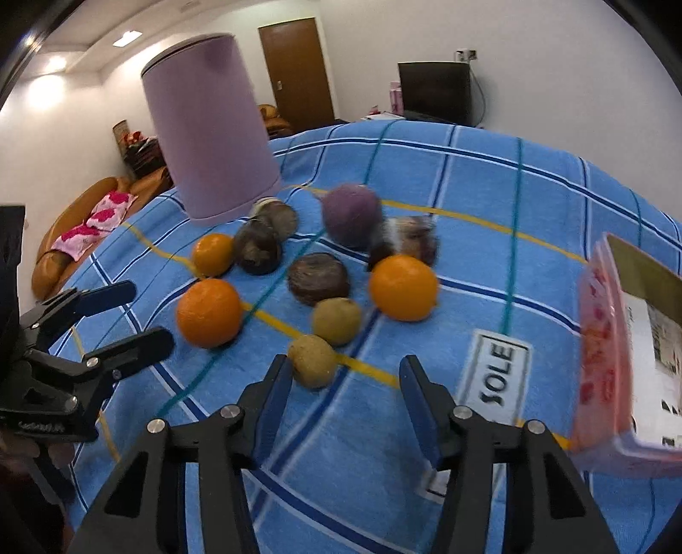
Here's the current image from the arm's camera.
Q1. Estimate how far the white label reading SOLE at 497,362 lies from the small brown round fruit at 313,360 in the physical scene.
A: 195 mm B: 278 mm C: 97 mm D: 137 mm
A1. C

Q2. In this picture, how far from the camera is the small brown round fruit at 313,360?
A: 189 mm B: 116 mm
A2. B

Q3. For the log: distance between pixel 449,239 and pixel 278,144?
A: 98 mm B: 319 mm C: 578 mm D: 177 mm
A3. B

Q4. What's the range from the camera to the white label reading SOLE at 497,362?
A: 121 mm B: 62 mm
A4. A

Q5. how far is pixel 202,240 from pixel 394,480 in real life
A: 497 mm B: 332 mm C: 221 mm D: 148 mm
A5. C

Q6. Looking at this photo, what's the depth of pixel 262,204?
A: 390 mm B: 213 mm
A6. B

